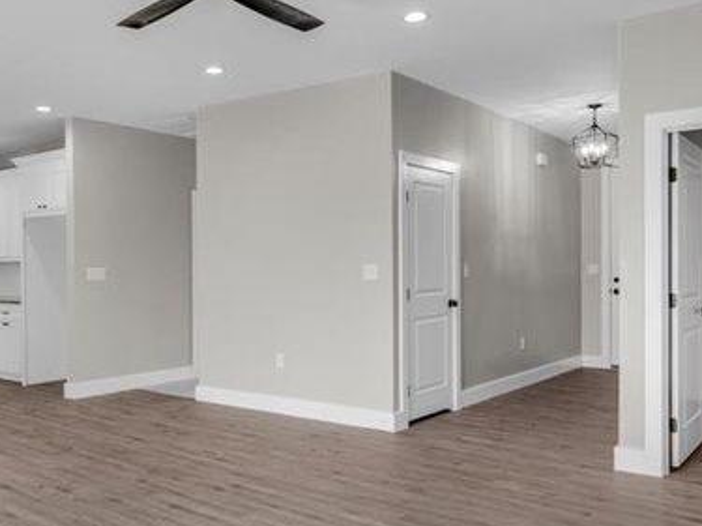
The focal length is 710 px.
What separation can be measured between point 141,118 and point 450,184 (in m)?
3.09

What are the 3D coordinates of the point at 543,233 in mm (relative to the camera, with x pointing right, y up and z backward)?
(2081, 346, -8098)

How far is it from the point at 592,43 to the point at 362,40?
1.58 m

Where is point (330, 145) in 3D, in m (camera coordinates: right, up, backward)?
(-0.19, 0.96, -5.70)

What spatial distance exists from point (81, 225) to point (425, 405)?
3.64 metres

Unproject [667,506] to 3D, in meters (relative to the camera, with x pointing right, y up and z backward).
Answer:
(1.61, -1.26, -3.91)

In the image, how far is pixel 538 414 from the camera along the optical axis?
20.2 feet

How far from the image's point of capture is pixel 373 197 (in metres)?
5.49

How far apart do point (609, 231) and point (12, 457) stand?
733 centimetres

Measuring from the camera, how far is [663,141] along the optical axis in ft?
14.4

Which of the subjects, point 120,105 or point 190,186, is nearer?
point 120,105

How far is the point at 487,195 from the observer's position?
691 cm

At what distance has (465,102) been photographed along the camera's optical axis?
257 inches

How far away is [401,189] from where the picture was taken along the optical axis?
552cm

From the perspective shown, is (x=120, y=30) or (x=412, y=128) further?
(x=412, y=128)

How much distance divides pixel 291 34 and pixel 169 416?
130 inches

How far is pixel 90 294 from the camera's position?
6.71 m

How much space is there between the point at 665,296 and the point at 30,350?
6111 millimetres

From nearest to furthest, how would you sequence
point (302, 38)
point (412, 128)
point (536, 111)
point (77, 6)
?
point (77, 6) < point (302, 38) < point (412, 128) < point (536, 111)

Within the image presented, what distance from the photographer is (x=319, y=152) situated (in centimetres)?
576

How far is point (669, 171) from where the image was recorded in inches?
175

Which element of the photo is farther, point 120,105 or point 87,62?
point 120,105

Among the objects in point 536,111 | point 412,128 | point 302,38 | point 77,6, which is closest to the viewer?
point 77,6
